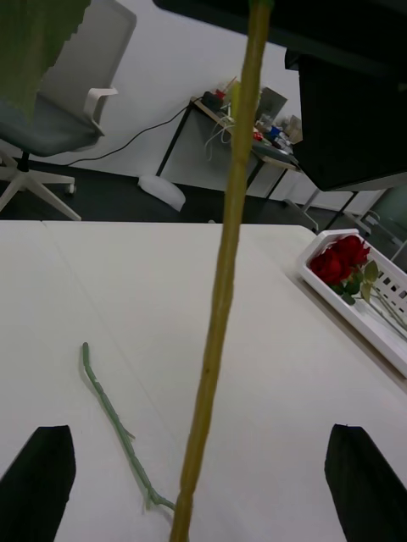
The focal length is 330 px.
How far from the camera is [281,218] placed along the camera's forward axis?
348.0 cm

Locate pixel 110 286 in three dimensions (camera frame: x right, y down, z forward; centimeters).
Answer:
(-12.4, 2.1, 45.5)

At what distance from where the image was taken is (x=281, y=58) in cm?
240.1

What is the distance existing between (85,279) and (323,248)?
0.55 meters

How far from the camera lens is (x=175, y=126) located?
2318mm

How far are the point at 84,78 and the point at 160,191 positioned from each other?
102.5cm

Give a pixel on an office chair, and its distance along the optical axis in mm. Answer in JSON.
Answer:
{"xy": [77, 102], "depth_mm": 1505}

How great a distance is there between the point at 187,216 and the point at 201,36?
1.12 m

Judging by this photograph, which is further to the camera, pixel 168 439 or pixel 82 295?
pixel 82 295

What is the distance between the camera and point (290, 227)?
104.5cm

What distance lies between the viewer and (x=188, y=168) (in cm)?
267.5

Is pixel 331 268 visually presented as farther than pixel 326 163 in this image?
Yes

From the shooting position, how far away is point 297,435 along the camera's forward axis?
1.362 feet

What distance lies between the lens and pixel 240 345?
19.42 inches

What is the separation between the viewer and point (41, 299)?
384mm

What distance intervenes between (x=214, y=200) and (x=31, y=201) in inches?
63.86

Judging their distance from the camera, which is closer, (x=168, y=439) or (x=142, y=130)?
(x=168, y=439)

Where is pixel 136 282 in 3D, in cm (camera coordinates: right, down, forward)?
(-9.6, 1.6, 48.7)
